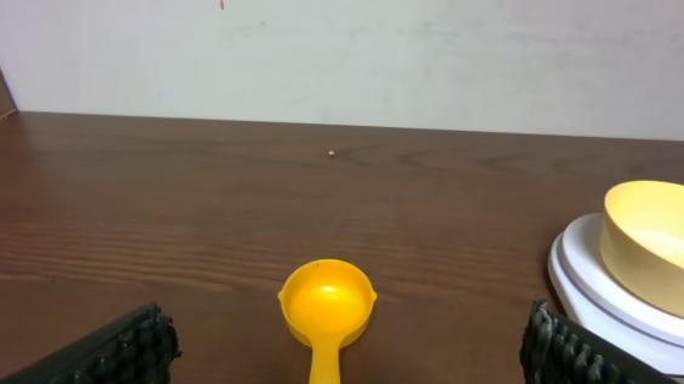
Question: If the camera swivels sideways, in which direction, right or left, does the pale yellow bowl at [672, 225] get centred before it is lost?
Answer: Right

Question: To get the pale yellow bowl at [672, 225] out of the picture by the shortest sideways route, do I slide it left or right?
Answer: Right

